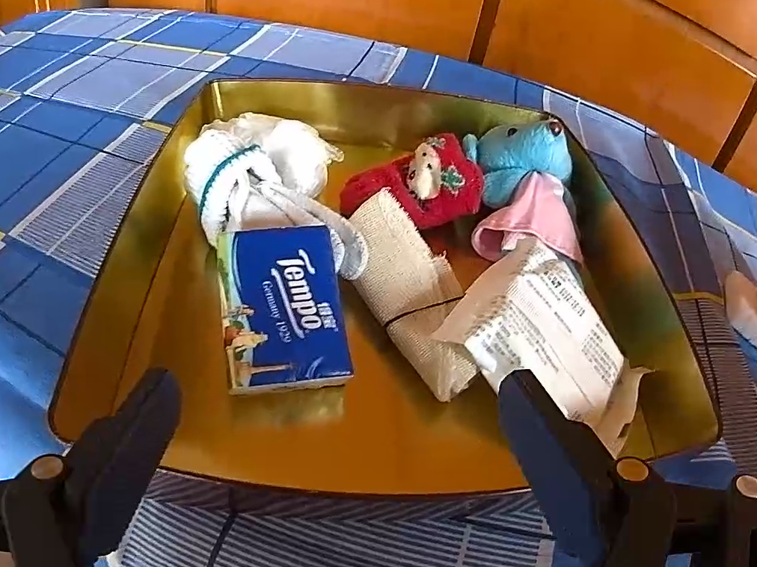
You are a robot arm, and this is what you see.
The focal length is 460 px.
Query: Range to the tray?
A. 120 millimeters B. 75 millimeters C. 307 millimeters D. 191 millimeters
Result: D. 191 millimeters
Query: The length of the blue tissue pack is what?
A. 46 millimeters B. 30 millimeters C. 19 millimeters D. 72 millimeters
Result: D. 72 millimeters
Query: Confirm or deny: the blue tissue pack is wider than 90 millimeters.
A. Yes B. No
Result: B. No
